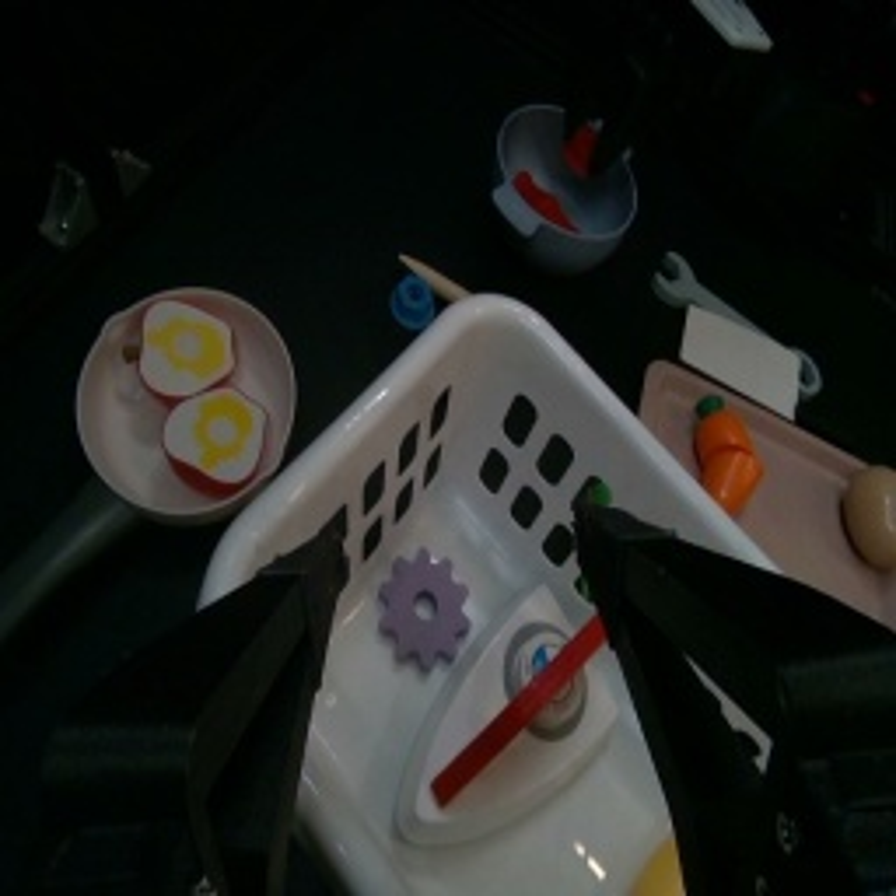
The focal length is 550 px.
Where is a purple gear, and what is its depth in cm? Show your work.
Position in the image: (421, 582)
Edges: (386, 610), (460, 610)
Span in the image = 460 - 386 = 74 px
True span ≈ 4.0 cm
Distance from the camera = focal length · true span / span in the image = 550 · 4.0 / 74 = 29.7 cm
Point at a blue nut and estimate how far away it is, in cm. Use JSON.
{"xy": [411, 299], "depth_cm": 39.6}
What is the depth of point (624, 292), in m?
0.445
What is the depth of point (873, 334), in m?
0.491
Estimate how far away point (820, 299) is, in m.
0.494
